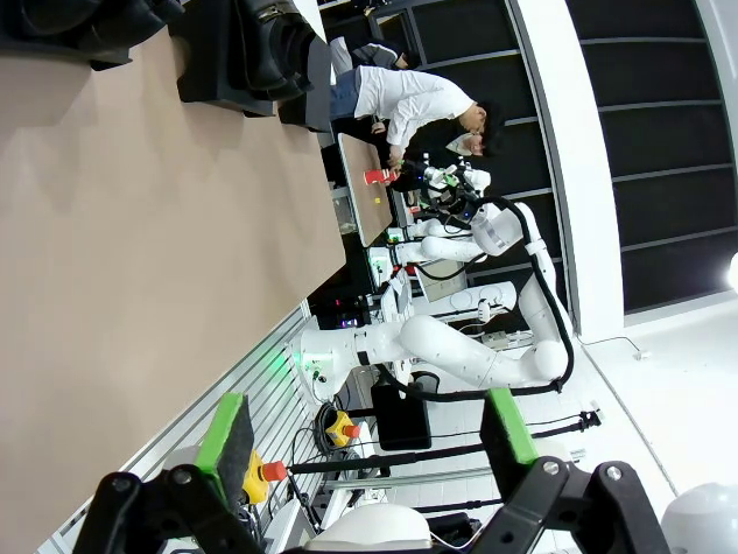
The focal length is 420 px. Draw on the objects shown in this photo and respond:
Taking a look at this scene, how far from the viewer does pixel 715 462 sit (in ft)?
6.630

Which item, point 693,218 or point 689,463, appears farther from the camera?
point 693,218

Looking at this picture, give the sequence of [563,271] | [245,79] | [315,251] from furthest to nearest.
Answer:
[563,271], [315,251], [245,79]

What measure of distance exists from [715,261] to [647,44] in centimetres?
248.5

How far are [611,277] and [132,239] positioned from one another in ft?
14.517

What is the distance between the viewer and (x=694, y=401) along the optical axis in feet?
8.587

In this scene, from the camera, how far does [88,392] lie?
0.321 metres

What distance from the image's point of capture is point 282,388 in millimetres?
1004

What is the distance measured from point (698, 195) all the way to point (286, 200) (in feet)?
15.115

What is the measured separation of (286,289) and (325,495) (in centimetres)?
60.4

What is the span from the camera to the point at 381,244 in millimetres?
2716

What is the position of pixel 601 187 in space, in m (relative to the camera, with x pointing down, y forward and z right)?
(-0.895, 3.695, 2.293)

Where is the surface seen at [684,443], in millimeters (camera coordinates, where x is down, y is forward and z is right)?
(1209, 2302, 2312)

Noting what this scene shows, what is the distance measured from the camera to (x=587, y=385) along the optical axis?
134.45 inches

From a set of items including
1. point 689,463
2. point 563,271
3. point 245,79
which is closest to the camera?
point 245,79

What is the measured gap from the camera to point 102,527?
99 mm

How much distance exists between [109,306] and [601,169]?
14.083 ft

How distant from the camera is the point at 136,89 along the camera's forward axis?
0.446 m

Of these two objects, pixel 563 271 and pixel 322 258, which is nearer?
pixel 322 258

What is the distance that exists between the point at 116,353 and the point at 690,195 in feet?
16.255

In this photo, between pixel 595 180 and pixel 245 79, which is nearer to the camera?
pixel 245 79

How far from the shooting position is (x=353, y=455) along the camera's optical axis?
48.29 inches

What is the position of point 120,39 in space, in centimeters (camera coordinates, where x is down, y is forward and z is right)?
(-19.5, 26.5, -20.3)
